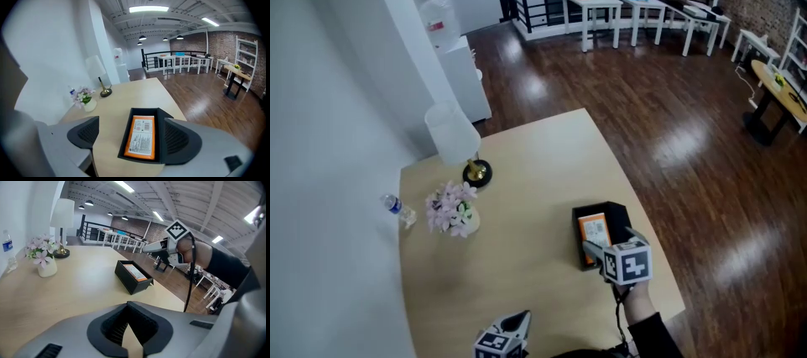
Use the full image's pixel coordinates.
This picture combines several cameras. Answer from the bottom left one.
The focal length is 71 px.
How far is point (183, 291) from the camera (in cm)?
212.2
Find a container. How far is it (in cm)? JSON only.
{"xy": [126, 279], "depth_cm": 37.8}
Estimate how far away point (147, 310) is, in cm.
7.6
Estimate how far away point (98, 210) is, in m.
4.52
